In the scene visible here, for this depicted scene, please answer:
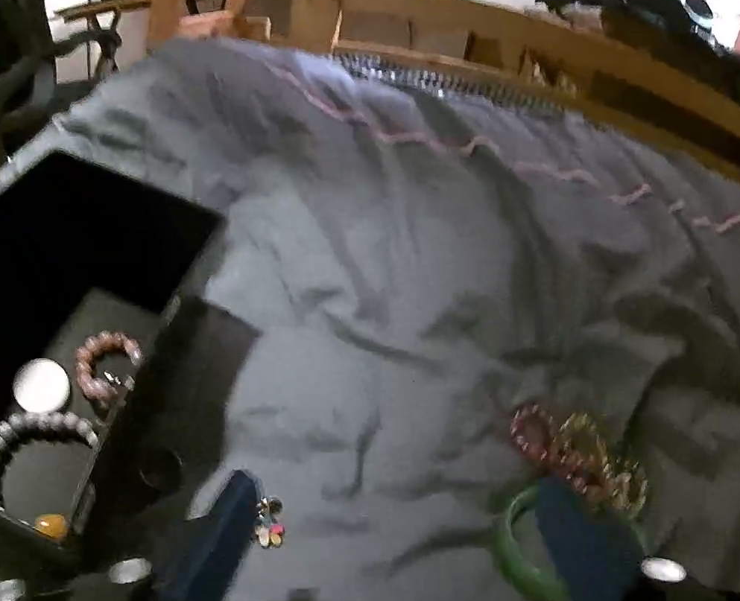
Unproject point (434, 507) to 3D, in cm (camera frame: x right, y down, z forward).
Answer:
(2.8, 8.9, 18.4)

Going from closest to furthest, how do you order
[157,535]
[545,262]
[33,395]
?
[157,535], [33,395], [545,262]

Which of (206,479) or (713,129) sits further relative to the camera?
(713,129)

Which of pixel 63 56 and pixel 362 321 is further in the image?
pixel 63 56

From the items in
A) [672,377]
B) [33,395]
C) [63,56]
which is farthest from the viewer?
[63,56]

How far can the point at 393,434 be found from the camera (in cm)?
21.0

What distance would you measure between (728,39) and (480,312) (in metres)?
1.52

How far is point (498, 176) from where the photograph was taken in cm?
40.0

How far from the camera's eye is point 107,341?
0.695 feet

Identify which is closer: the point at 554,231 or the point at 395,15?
the point at 554,231

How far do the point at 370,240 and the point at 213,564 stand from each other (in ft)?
0.86

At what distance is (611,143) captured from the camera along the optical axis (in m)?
0.57

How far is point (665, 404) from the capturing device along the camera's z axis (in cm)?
23.6

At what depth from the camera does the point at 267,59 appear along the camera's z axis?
1.421ft

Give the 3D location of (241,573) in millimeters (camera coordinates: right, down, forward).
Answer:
(-49, 97, 141)

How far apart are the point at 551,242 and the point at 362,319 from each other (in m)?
0.15

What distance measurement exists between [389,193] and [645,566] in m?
0.33

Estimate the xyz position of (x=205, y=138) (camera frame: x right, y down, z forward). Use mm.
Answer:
(-122, -123, 313)

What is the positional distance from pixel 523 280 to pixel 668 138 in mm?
818

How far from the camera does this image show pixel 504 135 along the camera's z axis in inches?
20.26

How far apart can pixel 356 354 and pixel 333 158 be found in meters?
0.20

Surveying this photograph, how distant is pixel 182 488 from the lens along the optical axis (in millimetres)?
172

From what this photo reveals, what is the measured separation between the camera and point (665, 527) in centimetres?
16.9
